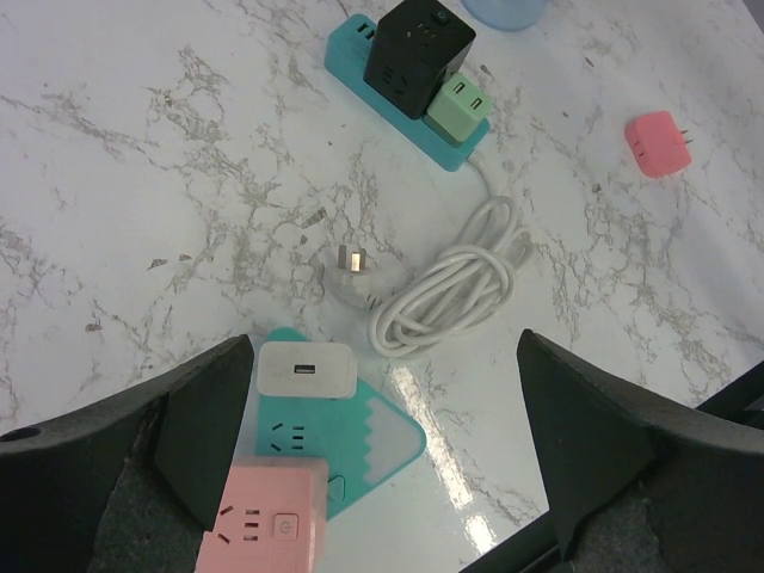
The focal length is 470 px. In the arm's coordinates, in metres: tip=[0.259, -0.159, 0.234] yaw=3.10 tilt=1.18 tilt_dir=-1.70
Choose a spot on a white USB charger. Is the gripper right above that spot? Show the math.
White USB charger: pixel (307, 371)
Spot straight below the gripper: (339, 383)
Gap right in the picture ~ -0.018 m
Gap up in the picture ~ 0.007 m
Picture right, in the arm's axes = (cos(yaw), sin(yaw)) = (cos(3.10), sin(3.10)) = (-0.999, 0.042)
Picture up, in the arm's axes = (-sin(yaw), cos(yaw)) = (-0.042, -0.999)
Move = gap right * picture right + gap up * picture up = -0.018 * (-0.999, 0.042) + 0.007 * (-0.042, -0.999) = (0.018, -0.008) m
Goal = tip + move = (0.259, -0.159) + (0.018, -0.008) = (0.277, -0.167) m
Distance to move = sqrt(0.018**2 + (-0.008)**2) = 0.01970 m
Lined up (within 0.02 m)? 0.01970 < 0.02, so yes
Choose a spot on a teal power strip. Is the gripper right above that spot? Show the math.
Teal power strip: pixel (371, 448)
Spot straight below the gripper: (339, 383)
Gap right in the picture ~ 0.029 m
Gap up in the picture ~ -0.038 m
Picture right, in the arm's axes = (cos(yaw), sin(yaw)) = (cos(3.10), sin(3.10)) = (-0.999, 0.042)
Picture up, in the arm's axes = (-sin(yaw), cos(yaw)) = (-0.042, -0.999)
Move = gap right * picture right + gap up * picture up = 0.029 * (-0.999, 0.042) + (-0.038) * (-0.042, -0.999) = (-0.027, 0.039) m
Goal = tip + move = (0.259, -0.159) + (-0.027, 0.039) = (0.232, -0.120) m
Distance to move = sqrt((-0.027)**2 + 0.039**2) = 0.047 m
Lined up (within 0.02 m)? 0.047 >= 0.02, so no
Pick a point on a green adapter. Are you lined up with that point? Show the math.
Green adapter: pixel (460, 106)
Spot straight below the gripper: (339, 383)
Gap right in the picture ~ 0.089 m
Gap up in the picture ~ 0.212 m
Picture right, in the arm's axes = (cos(yaw), sin(yaw)) = (cos(3.10), sin(3.10)) = (-0.999, 0.042)
Picture up, in the arm's axes = (-sin(yaw), cos(yaw)) = (-0.042, -0.999)
Move = gap right * picture right + gap up * picture up = 0.089 * (-0.999, 0.042) + 0.212 * (-0.042, -0.999) = (-0.098, -0.208) m
Goal = tip + move = (0.259, -0.159) + (-0.098, -0.208) = (0.161, -0.367) m
Distance to move = sqrt((-0.098)**2 + (-0.208)**2) = 0.230 m
Lined up (within 0.02 m)? 0.230 >= 0.02, so no
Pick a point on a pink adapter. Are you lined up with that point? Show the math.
Pink adapter: pixel (269, 519)
Spot straight below the gripper: (339, 383)
Gap right in the picture ~ -0.035 m
Gap up in the picture ~ -0.072 m
Picture right, in the arm's axes = (cos(yaw), sin(yaw)) = (cos(3.10), sin(3.10)) = (-0.999, 0.042)
Picture up, in the arm's axes = (-sin(yaw), cos(yaw)) = (-0.042, -0.999)
Move = gap right * picture right + gap up * picture up = -0.035 * (-0.999, 0.042) + (-0.072) * (-0.042, -0.999) = (0.038, 0.070) m
Goal = tip + move = (0.259, -0.159) + (0.038, 0.070) = (0.297, -0.089) m
Distance to move = sqrt(0.038**2 + 0.070**2) = 0.080 m
Lined up (within 0.02 m)? 0.080 >= 0.02, so no
